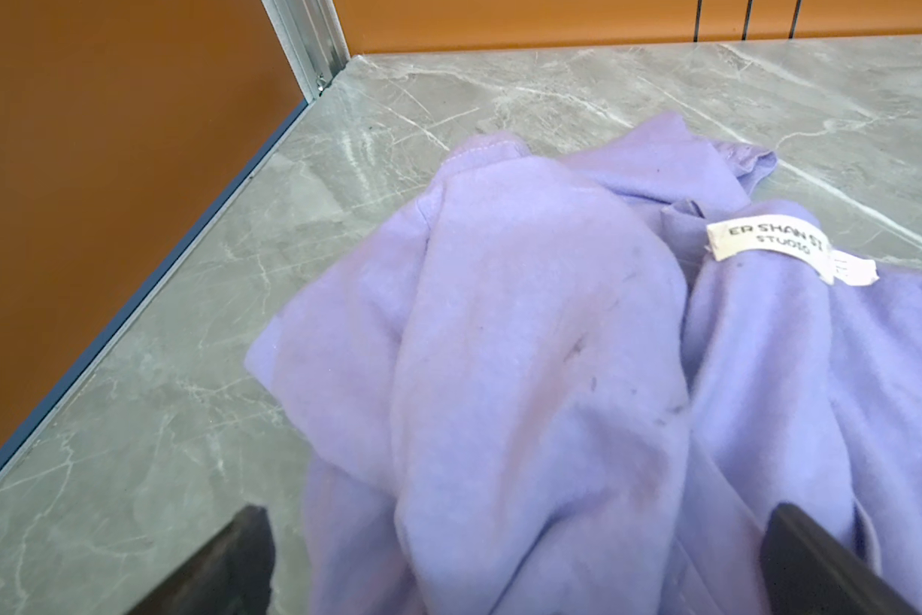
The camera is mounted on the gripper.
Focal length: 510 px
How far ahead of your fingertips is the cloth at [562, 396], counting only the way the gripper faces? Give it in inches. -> About 1.0 in
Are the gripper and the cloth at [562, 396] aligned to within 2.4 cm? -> Yes
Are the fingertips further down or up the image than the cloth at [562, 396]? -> Down
